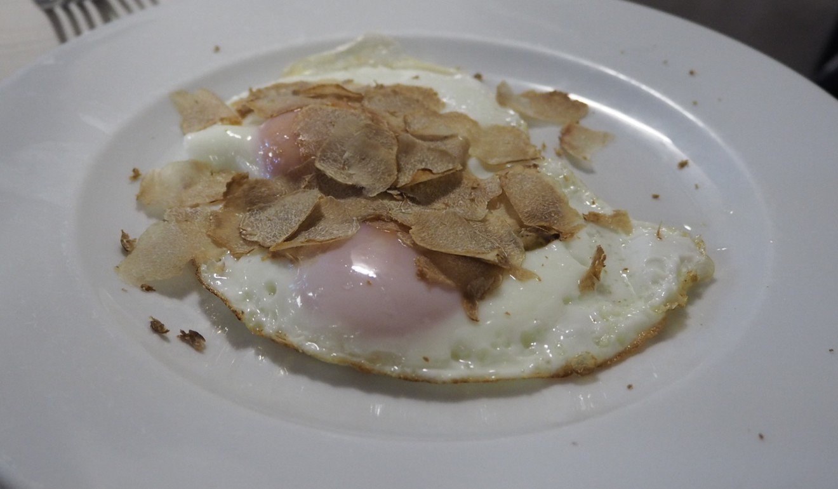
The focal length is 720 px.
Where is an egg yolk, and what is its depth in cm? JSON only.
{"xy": [371, 286], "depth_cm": 16.9}
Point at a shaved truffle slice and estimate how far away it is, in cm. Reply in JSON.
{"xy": [456, 235], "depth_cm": 17.6}
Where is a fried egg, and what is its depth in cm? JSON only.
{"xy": [419, 312], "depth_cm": 16.8}
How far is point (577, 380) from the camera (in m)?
0.170
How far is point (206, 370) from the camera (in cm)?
17.1
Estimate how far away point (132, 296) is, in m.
0.183
